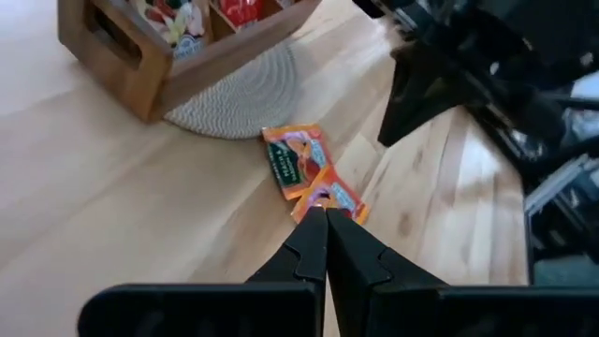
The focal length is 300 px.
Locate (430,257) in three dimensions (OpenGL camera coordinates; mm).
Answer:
(147, -99, -345)

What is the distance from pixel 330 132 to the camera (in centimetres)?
33.6

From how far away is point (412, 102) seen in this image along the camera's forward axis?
232 mm

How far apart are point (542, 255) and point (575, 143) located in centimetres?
29.5

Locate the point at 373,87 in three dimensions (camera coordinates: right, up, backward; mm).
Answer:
(104, 120, -435)

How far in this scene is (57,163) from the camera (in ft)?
0.580

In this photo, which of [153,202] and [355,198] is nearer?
[153,202]

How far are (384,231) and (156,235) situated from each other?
8.67 inches

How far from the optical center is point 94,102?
0.203m

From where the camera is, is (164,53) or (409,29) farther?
(409,29)

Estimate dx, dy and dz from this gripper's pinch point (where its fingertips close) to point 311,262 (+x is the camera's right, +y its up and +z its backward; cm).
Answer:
(-0.8, -0.1, 4.3)

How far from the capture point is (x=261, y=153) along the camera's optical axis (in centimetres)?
26.8

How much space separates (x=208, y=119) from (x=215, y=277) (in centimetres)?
12.1

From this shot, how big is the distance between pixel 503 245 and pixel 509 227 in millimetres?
63

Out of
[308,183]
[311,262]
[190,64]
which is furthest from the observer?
[308,183]

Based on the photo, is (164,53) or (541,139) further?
(541,139)

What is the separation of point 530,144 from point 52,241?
32.34 inches

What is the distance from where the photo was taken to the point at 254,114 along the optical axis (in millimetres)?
273

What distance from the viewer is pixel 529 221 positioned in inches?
22.25

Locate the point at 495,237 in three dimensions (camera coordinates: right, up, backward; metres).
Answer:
(0.297, -0.101, -0.460)

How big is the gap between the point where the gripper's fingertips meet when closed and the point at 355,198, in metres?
0.203

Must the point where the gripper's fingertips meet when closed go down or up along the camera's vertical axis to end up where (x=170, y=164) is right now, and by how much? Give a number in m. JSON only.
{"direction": "up", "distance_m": 0.024}

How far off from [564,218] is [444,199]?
0.451 meters

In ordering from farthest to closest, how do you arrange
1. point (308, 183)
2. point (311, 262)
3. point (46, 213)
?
point (308, 183), point (46, 213), point (311, 262)

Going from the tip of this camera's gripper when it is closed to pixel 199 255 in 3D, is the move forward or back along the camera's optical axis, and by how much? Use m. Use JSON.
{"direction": "forward", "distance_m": 0.092}

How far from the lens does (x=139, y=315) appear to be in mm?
35

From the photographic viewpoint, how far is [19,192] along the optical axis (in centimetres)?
16.1
